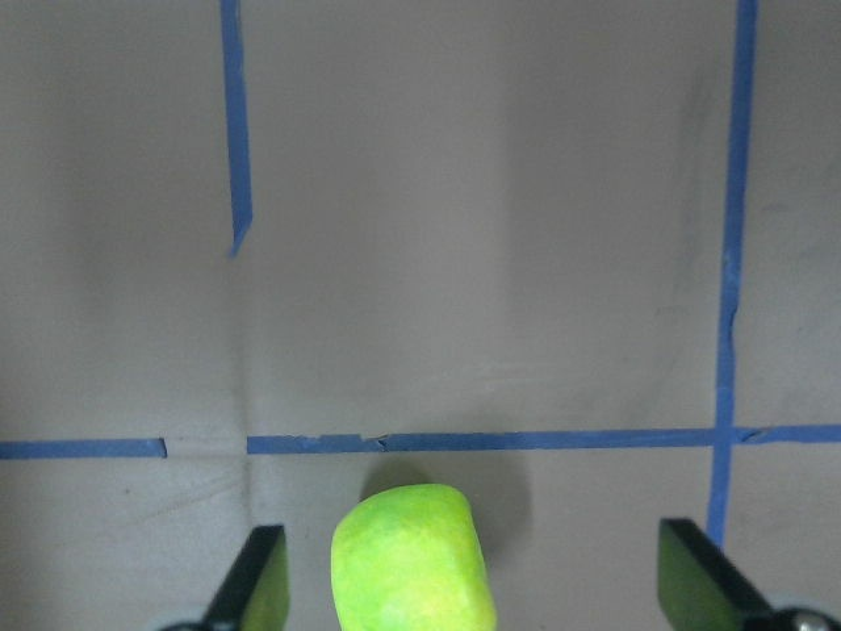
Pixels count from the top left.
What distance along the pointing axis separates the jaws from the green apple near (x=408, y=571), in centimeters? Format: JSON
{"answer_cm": 9.8}
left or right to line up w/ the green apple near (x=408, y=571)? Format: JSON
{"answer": "left"}
